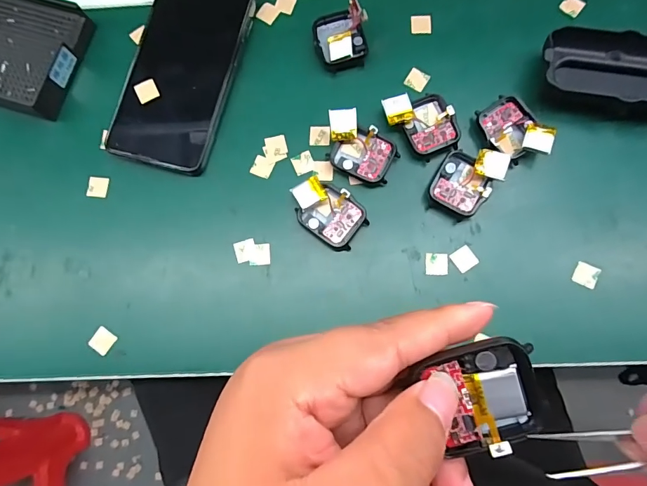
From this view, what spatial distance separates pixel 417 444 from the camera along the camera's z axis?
121mm

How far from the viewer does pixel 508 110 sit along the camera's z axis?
0.301 metres

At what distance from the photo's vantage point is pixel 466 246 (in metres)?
0.294

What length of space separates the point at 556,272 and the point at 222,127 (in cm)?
26.6

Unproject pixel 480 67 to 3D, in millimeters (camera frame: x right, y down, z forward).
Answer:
(123, -137, 321)

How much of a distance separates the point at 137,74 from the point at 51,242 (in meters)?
0.145

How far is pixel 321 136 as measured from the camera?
0.314 m

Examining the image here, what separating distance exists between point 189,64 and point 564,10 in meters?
0.298

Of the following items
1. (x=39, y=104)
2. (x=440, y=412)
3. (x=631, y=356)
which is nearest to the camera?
(x=440, y=412)

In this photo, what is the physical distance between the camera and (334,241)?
292 mm

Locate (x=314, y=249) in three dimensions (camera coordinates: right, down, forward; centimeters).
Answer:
(-0.6, 0.5, 30.1)

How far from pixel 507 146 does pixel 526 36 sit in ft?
0.325

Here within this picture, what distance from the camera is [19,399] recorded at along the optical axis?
1001 mm

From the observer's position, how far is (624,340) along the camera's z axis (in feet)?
0.926

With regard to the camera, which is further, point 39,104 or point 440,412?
point 39,104

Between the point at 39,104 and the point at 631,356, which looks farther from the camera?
the point at 39,104

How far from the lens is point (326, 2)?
0.338m

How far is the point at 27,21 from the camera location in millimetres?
329

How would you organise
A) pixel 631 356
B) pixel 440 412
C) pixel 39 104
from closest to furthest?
pixel 440 412, pixel 631 356, pixel 39 104

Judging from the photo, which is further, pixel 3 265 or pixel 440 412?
pixel 3 265

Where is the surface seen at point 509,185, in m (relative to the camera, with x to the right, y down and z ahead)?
(0.136, -0.042, 0.300)

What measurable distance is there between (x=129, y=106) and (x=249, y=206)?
0.121 metres

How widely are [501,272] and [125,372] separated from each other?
0.906ft
